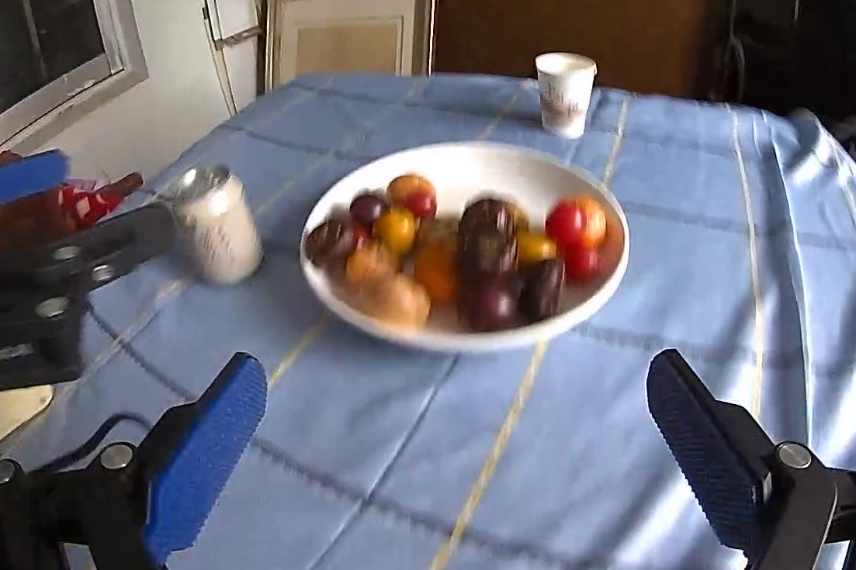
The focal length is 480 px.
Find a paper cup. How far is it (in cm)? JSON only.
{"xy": [565, 76], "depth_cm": 52.0}
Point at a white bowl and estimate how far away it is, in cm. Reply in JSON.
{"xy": [470, 171], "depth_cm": 47.3}
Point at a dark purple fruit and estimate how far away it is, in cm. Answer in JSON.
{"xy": [367, 209], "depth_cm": 38.8}
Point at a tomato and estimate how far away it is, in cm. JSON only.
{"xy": [582, 261], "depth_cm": 33.8}
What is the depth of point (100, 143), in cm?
110.9
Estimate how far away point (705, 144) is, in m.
0.544
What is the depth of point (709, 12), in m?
1.080
